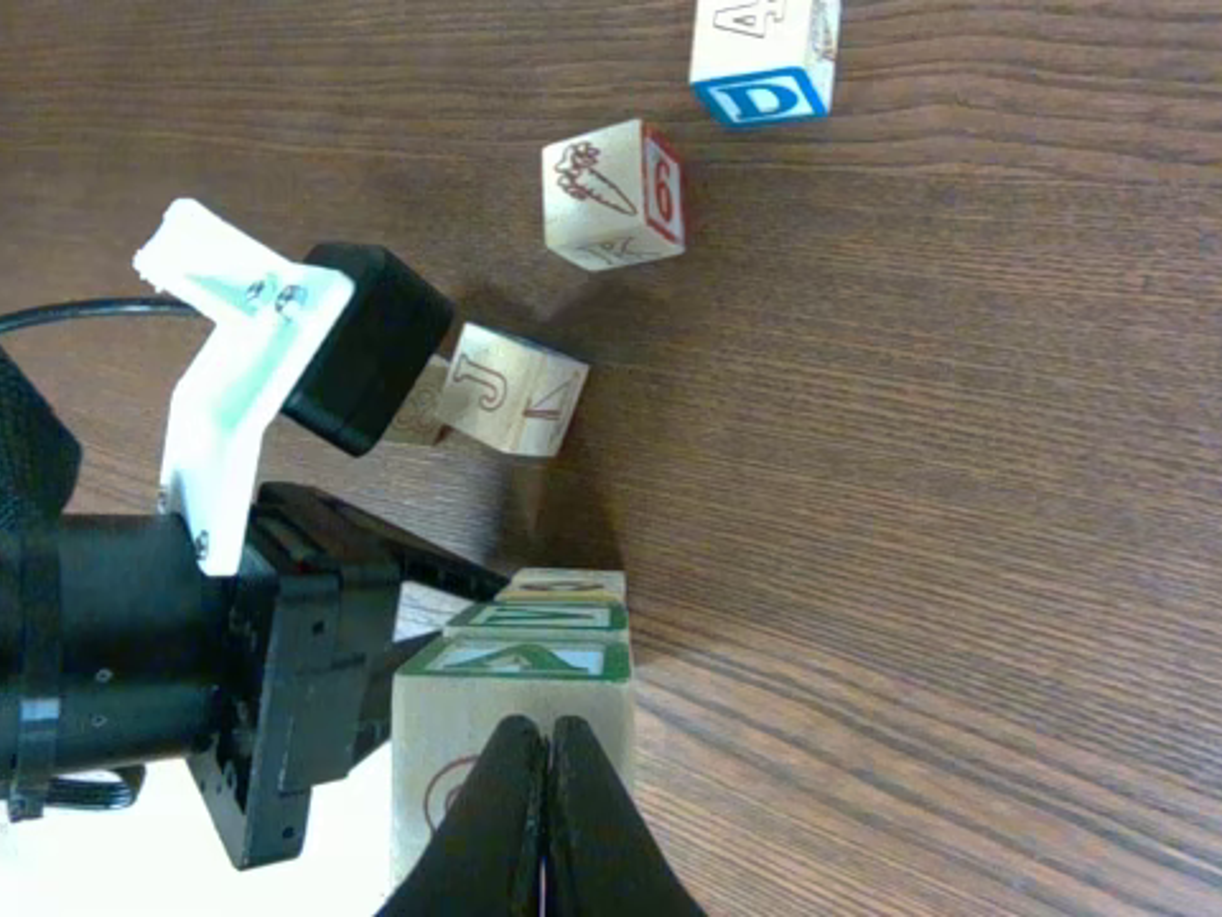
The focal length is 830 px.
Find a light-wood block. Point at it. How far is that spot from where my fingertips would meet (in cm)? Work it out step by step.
Where the fingertips would meet: at (538, 760), depth ~ 9.5 cm
Light-wood block: at (510, 396), depth ~ 23.5 cm
Ahead = object depth - fingertip depth = 23.5 - 9.5 = 14.0 cm
Right of the fingertips ~ -0.8 cm
Down from the fingertips ~ -5.2 cm
Total distance = sqrt(ahead**2 + right**2 + down**2) = sqrt(14.0**2 + (-0.8)**2 + (-5.2)**2) = 15.0 cm
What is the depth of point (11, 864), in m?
0.415
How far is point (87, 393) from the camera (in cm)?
39.8
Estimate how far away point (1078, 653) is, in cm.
18.7
